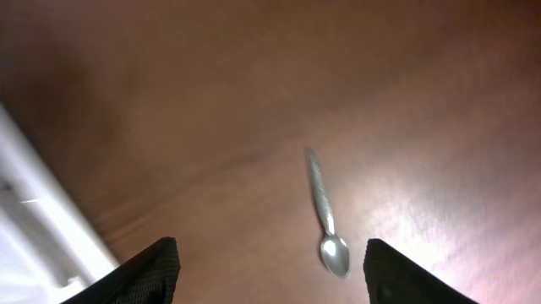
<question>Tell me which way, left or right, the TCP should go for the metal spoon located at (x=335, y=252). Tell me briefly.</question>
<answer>right</answer>
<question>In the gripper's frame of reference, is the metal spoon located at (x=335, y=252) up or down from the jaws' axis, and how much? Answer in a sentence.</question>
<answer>Move 13.8 centimetres down.</answer>
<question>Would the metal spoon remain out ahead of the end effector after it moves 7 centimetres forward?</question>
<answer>yep</answer>
